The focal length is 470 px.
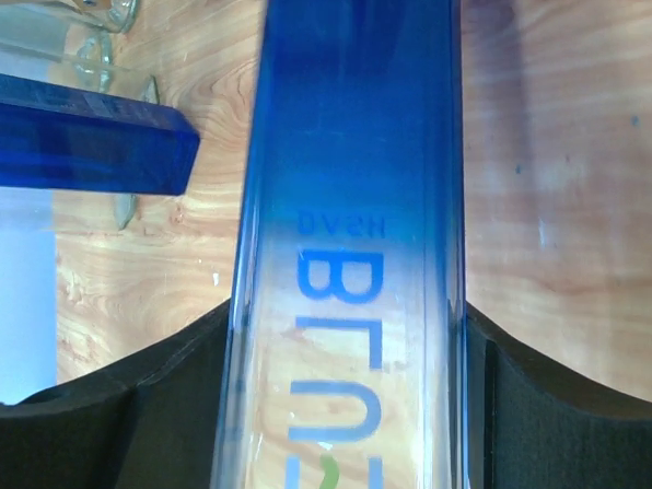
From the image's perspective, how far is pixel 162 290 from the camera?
0.455 m

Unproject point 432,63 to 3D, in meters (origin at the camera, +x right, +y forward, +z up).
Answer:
(0.031, 0.133, 0.052)

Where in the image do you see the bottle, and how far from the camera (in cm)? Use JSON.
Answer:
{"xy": [352, 197], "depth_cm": 12.4}

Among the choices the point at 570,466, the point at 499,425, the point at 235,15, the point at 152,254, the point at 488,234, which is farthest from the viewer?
the point at 152,254

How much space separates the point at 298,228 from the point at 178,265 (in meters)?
0.328

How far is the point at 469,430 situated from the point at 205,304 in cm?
31.3

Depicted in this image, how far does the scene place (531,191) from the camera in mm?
185

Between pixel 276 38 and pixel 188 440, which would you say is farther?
pixel 276 38

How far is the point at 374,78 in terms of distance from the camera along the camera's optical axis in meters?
0.132

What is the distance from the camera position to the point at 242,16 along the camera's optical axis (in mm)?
345

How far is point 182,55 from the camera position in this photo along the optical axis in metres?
0.417

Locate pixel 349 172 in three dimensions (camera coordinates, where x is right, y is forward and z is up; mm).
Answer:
(7, 126, 19)

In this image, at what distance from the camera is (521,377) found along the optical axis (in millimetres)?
81

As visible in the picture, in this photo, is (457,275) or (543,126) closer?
(457,275)

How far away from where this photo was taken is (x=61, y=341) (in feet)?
2.381

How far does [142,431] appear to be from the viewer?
8.0 centimetres

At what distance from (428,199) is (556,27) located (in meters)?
0.111

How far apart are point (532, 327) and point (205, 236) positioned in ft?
0.909
